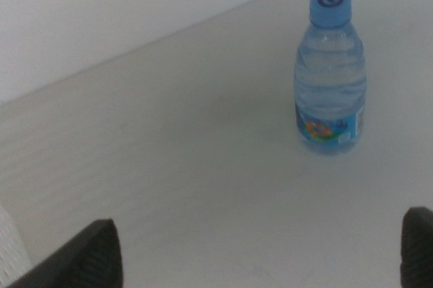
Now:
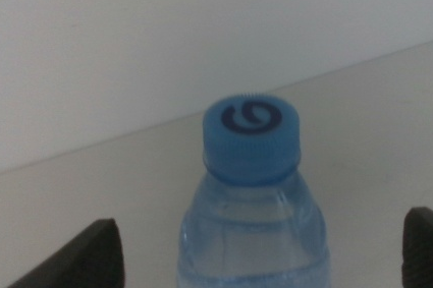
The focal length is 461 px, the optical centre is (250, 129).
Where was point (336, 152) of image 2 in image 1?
[385, 12]
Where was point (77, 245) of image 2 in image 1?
on the gripper
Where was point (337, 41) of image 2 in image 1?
out of view
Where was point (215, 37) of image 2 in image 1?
out of view
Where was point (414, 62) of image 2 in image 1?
out of view
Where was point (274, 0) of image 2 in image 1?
out of view
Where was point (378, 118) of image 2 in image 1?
out of view
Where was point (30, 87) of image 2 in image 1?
out of view
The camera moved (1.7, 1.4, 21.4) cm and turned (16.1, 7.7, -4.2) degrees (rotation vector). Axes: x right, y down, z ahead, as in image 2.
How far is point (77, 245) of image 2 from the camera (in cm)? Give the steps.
Same point in image 1: it moves with the camera, so can't triangulate
Depth ~ 9.9 cm
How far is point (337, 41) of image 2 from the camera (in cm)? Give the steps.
Same point in image 1: out of view, so can't triangulate
Depth ~ 50.5 cm
